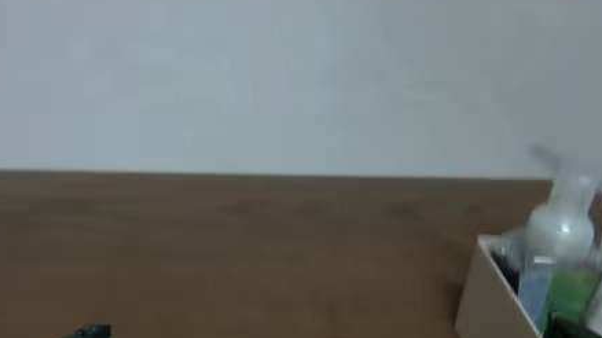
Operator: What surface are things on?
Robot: A dark brown wooden surface
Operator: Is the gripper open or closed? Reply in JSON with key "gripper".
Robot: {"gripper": "open"}
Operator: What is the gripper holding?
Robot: The gripper isn't holding anything.
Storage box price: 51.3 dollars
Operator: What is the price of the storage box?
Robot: 51.3 dollars
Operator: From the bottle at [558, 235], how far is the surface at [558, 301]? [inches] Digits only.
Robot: 2.1
